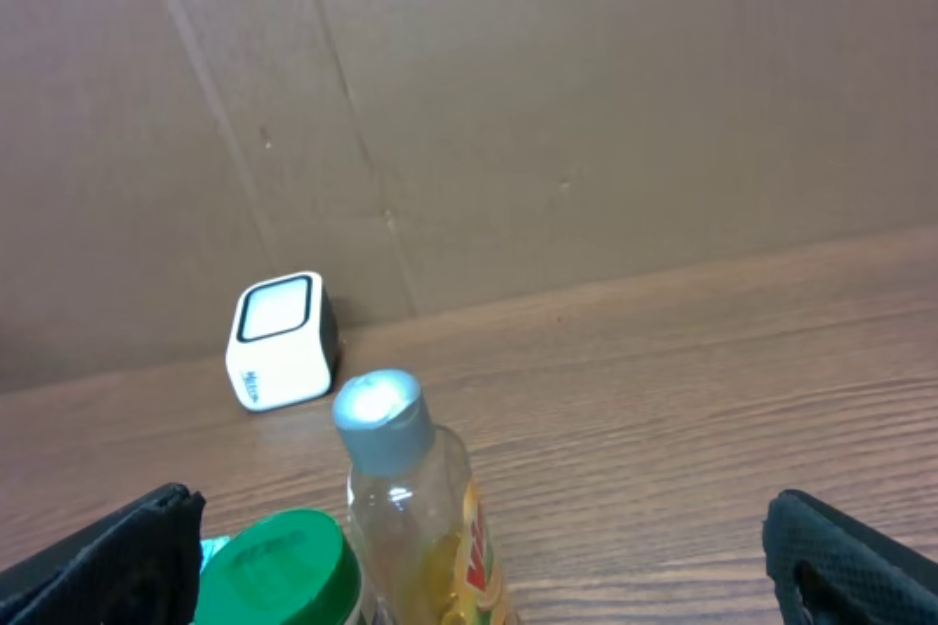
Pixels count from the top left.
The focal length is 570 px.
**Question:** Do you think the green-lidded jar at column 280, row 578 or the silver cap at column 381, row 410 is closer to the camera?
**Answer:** the silver cap

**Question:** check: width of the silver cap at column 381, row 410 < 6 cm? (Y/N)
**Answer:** Y

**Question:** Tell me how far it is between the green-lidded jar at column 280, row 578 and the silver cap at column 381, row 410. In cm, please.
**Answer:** ~10.7 cm

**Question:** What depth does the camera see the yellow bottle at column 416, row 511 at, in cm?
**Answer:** ~19.3 cm

